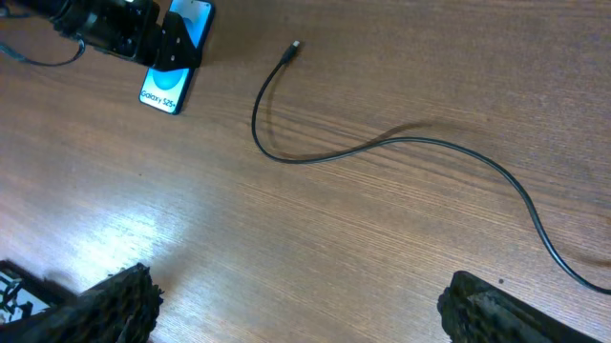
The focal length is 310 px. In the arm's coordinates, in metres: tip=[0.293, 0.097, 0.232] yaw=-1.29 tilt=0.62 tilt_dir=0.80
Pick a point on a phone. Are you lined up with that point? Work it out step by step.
Phone: pixel (166, 84)
Spot straight below the gripper: (381, 226)
Error right in the picture ≈ -0.282 m
Error up in the picture ≈ 0.185 m
Picture right, in the arm's axes = (cos(yaw), sin(yaw)) = (cos(-1.29), sin(-1.29)) = (0.277, -0.961)
Picture up, in the arm's axes = (-sin(yaw), cos(yaw)) = (0.961, 0.277)
Move = error right · picture right + error up · picture up = -0.282 · (0.277, -0.961) + 0.185 · (0.961, 0.277) = (0.100, 0.322) m
Target = tip + move = (0.293, 0.097) + (0.100, 0.322) = (0.393, 0.419) m
Length of the move = √(0.100² + 0.322²) = 0.337 m
Lined up (within 0.02 m)? 0.337 ≥ 0.02, so no
